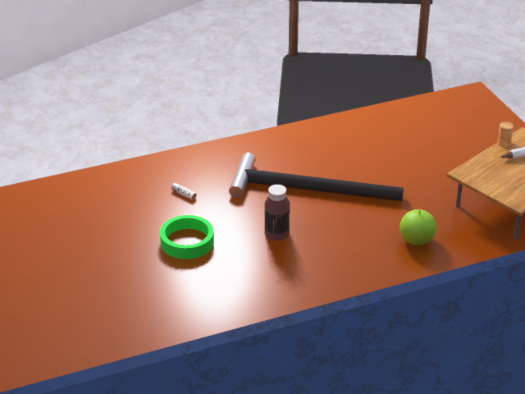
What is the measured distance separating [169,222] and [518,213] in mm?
600

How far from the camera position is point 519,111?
4203mm

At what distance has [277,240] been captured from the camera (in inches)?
82.59

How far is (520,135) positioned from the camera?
7.314 ft

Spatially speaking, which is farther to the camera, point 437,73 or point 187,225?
point 437,73

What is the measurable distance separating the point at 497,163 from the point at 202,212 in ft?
1.76

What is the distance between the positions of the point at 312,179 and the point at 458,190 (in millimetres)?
265

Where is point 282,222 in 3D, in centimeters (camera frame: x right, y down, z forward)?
(3.5, 4.3, 207.7)

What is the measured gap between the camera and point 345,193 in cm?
219.7

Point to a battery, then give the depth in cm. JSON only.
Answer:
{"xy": [184, 191], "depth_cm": 219.6}

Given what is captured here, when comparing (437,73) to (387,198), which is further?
(437,73)

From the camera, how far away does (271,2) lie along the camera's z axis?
4.87 metres

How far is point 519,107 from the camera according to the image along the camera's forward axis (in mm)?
4220

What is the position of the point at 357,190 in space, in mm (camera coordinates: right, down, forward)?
(172, -13, 2188)

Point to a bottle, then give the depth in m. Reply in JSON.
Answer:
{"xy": [277, 213], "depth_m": 2.064}

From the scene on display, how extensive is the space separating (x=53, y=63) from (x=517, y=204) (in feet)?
9.02

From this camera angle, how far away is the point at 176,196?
220.4cm

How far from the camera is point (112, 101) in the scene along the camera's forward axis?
425.6 cm

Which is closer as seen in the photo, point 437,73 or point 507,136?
point 507,136
